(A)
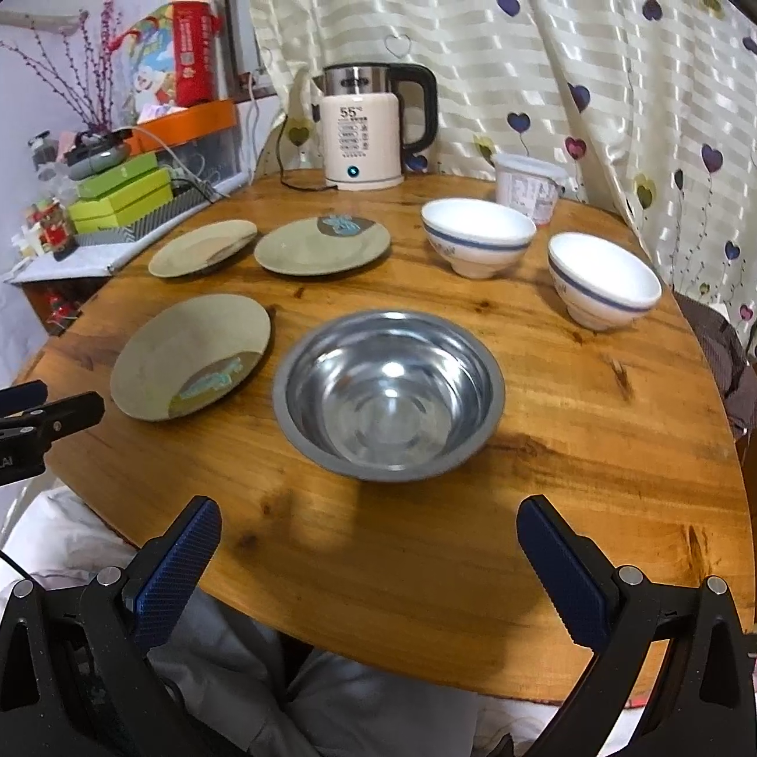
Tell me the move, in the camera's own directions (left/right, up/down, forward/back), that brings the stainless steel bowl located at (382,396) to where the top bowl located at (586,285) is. 15.9 cm right, 8.5 cm up, 0.6 cm back.
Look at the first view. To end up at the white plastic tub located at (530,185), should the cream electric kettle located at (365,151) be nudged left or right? Right.
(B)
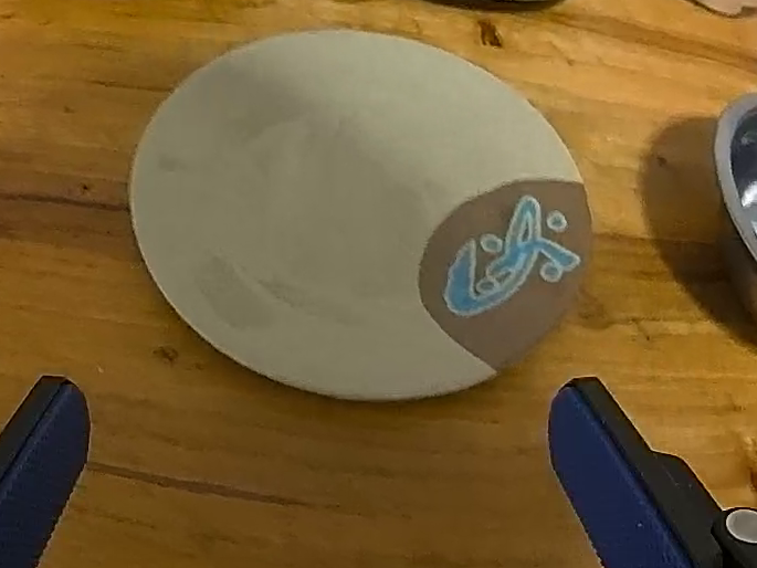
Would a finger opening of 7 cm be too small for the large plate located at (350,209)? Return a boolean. True
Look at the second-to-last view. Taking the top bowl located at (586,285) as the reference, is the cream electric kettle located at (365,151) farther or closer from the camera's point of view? Farther.
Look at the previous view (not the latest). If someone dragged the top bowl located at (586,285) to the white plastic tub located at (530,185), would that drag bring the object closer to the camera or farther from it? Farther.
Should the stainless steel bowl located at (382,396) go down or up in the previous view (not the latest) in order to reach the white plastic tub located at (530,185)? Up.
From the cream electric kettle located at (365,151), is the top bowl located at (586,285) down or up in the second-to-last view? Down.
